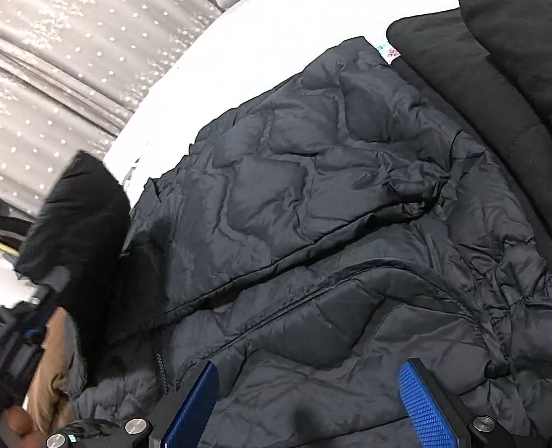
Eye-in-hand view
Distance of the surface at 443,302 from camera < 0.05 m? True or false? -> false
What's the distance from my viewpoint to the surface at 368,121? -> 0.216 m
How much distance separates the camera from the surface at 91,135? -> 1.874 m
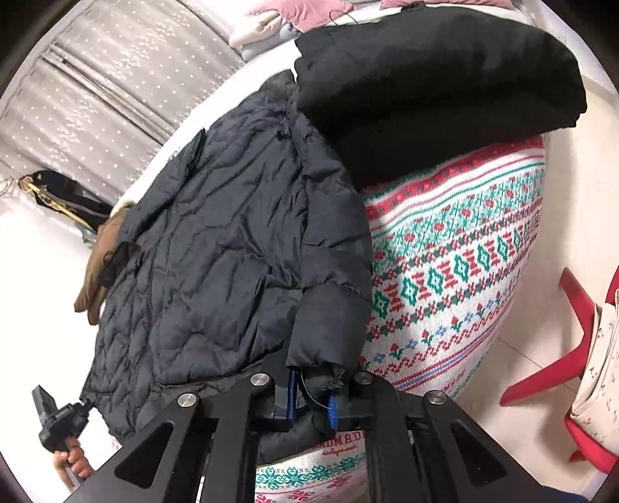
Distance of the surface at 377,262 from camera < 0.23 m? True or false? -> true
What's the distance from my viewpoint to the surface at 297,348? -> 0.091 m
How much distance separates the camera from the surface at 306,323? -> 0.097 m
